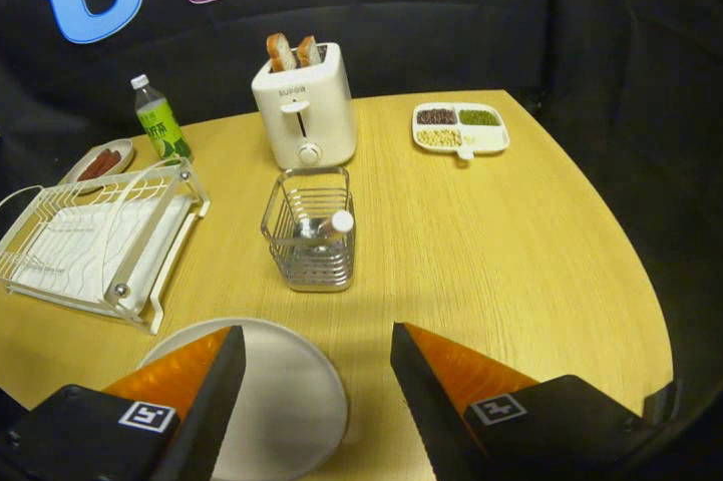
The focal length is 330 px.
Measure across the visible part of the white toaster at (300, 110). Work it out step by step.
Actual size ≈ 12.4 cm
Endpoints: (262, 120), (350, 99)
Size in the image = √((350 - 262)² + (120 - 99)²) = 90 px
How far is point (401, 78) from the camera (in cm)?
73.5
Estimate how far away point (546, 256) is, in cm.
28.8
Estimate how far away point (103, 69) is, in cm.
67.9
